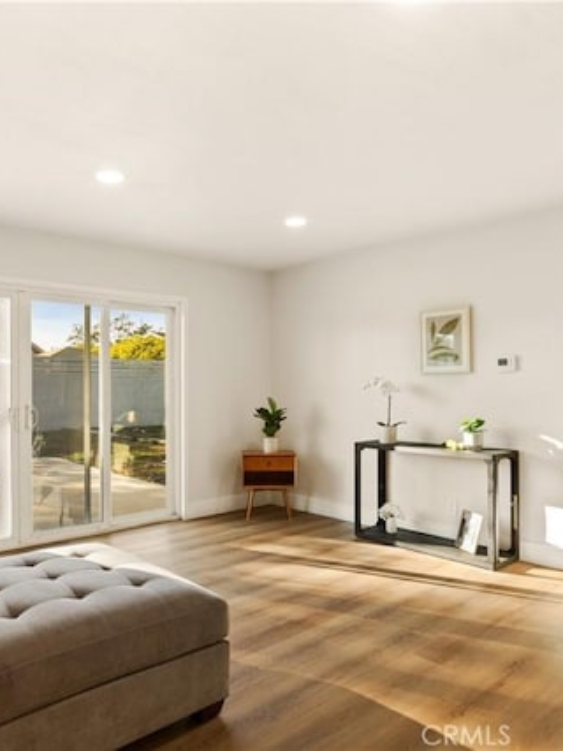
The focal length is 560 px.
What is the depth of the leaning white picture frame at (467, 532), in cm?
386.2
